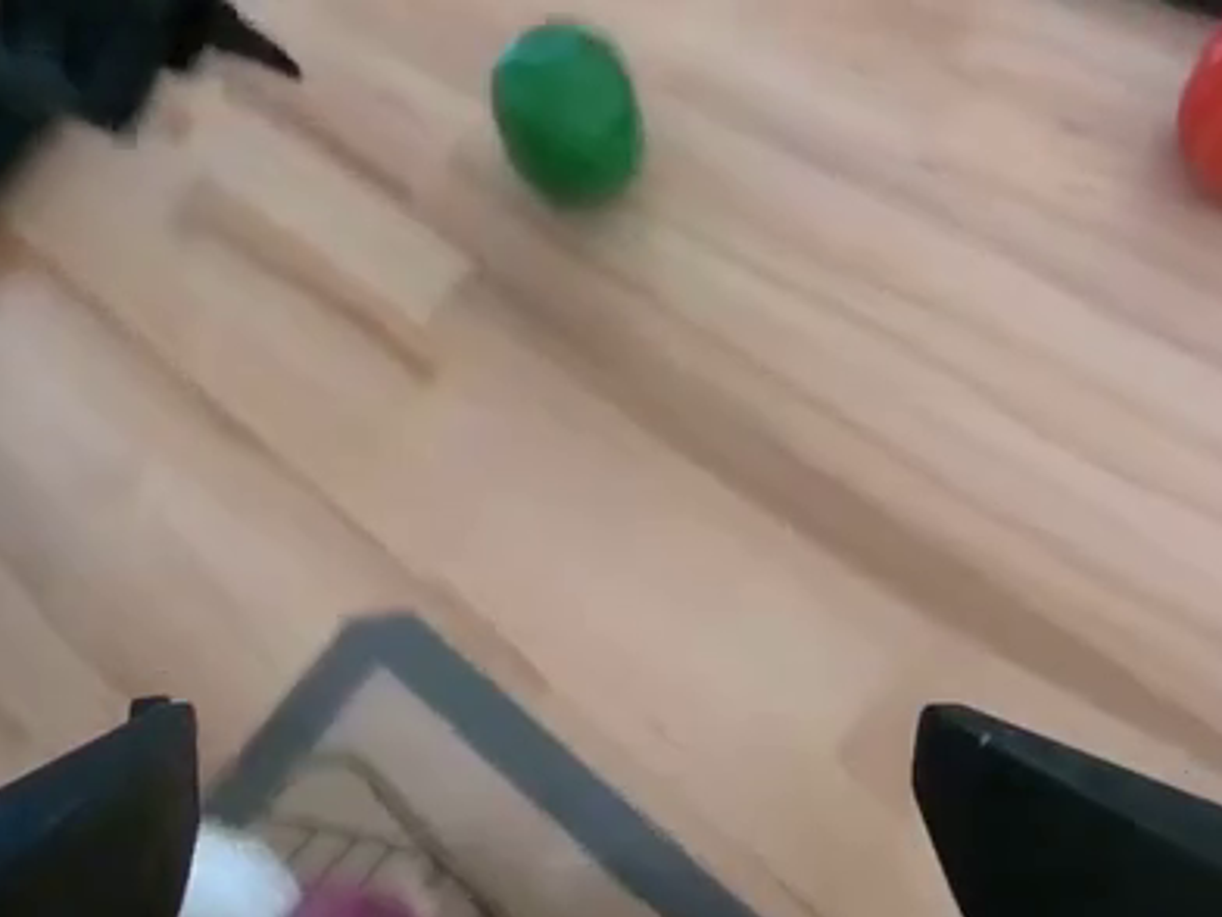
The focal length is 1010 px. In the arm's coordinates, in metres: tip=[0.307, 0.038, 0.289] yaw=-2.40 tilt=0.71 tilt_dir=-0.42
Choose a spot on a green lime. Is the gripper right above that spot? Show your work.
Green lime: at (565, 104)
Spot straight below the gripper: (765, 833)
Gap right in the picture ~ -0.058 m
Gap up in the picture ~ 0.301 m
Picture right, in the arm's axes = (cos(yaw), sin(yaw)) = (cos(-2.40), sin(-2.40)) = (-0.737, -0.675)
Picture up, in the arm's axes = (-sin(yaw), cos(yaw)) = (0.675, -0.737)
Move = gap right * picture right + gap up * picture up = -0.058 * (-0.737, -0.675) + 0.301 * (0.675, -0.737) = (0.246, -0.183) m
New position = tip + move = (0.307, 0.038) + (0.246, -0.183) = (0.553, -0.145) m
Length of the move = sqrt(0.246**2 + (-0.183)**2) = 0.307 m
Lined up (within 0.02 m)? 0.307 >= 0.02, so no
